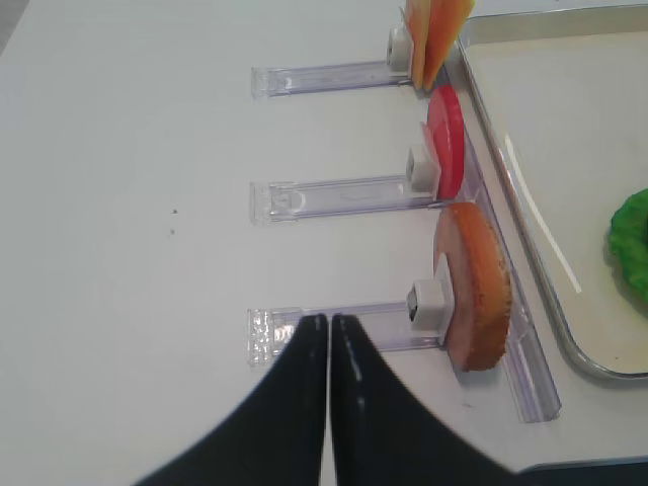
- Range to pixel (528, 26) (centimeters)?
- 49.3 centimeters
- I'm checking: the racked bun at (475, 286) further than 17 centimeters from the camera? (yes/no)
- yes
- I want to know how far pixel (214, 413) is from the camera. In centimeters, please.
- 31.9 centimeters
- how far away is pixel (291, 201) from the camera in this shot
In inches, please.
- 16.3 inches
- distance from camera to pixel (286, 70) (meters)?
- 0.516 meters
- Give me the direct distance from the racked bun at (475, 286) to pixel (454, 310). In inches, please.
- 1.6 inches
